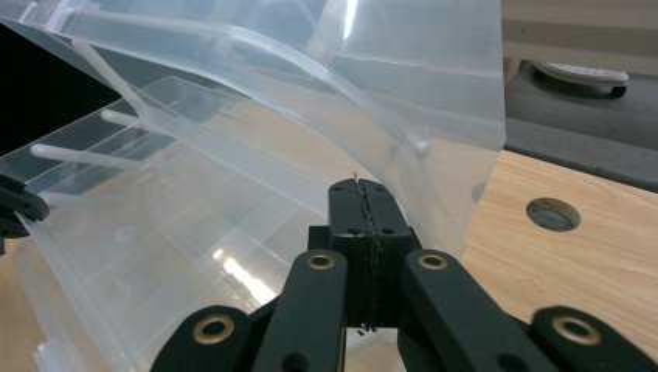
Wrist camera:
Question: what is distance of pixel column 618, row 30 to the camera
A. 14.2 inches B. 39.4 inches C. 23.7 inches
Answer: B

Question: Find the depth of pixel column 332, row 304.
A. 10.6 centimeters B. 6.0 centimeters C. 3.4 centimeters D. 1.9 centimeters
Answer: B

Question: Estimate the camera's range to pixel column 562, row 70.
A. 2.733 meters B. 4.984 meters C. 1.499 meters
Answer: C

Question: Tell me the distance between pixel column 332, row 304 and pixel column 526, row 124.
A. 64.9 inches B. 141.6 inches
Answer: A

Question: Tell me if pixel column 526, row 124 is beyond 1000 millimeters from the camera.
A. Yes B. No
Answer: A

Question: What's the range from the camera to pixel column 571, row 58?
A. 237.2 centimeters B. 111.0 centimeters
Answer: B

